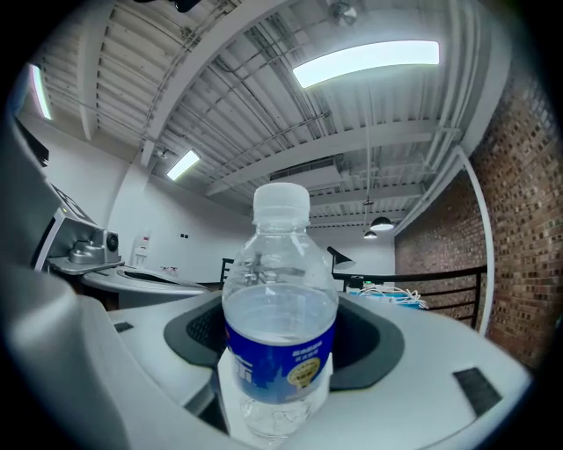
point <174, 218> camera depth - 9.1 ft
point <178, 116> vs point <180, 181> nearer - Point <178, 116>
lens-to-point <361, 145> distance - 4.9 ft
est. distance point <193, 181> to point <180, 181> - 1.1 ft
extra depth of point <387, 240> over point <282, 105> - 8.8 ft
